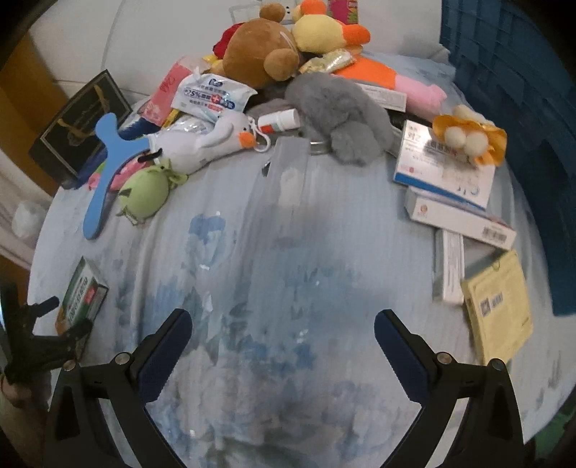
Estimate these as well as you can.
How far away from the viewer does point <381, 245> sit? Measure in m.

about 0.192 m

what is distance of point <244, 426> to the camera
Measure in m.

about 0.145 m

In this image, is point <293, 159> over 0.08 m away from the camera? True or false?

true

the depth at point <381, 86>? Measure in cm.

about 20.2 cm

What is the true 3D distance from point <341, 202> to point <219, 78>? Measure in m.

about 0.230 m

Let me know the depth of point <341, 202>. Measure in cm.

about 21.6 cm

